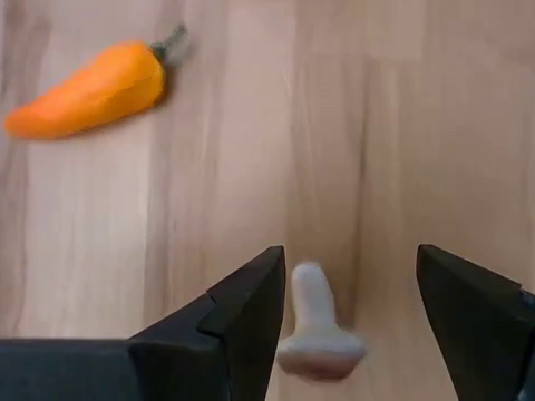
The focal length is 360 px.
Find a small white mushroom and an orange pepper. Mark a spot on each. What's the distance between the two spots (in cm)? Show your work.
Small white mushroom: pixel (315, 328), depth ≈ 11.5 cm
Orange pepper: pixel (91, 90), depth ≈ 10.6 cm
Offset across the image ≈ 9.9 cm
Depth offset = 11.5 − 10.6 = 0.9 cm
Distance = √(offset across the image² + depth offset²) = √(9.9² + 0.9²) = 9.9 cm
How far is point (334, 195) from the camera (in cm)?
12.6
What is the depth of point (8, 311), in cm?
11.4
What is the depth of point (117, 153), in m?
0.118
